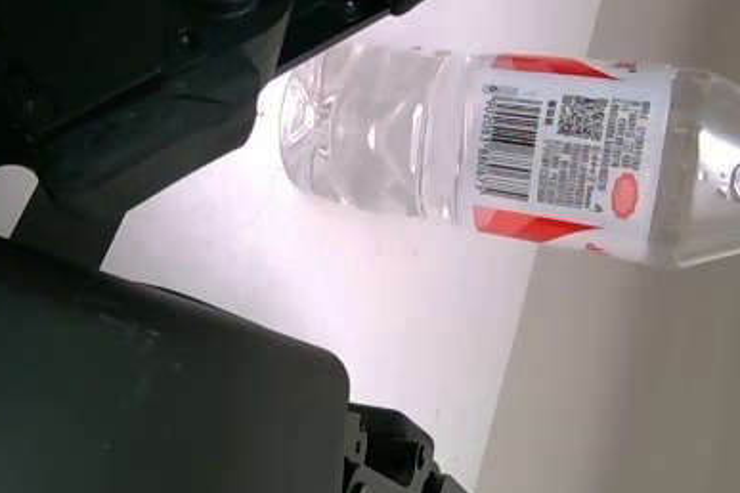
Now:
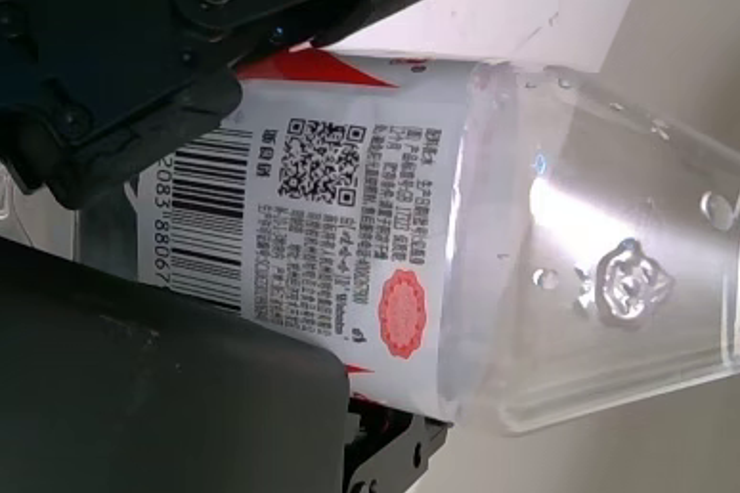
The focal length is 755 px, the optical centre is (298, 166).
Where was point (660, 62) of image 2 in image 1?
out of view
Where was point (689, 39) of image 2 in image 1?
out of view
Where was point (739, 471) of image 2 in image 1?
out of view
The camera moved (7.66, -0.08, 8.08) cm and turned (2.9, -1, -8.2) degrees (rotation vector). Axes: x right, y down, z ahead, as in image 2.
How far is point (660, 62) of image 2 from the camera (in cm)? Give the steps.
Same point in image 1: out of view, so can't triangulate
Depth by eye ≈ 78.6 cm
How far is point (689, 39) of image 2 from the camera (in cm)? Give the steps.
Same point in image 1: out of view, so can't triangulate
Depth by eye ≈ 78.9 cm
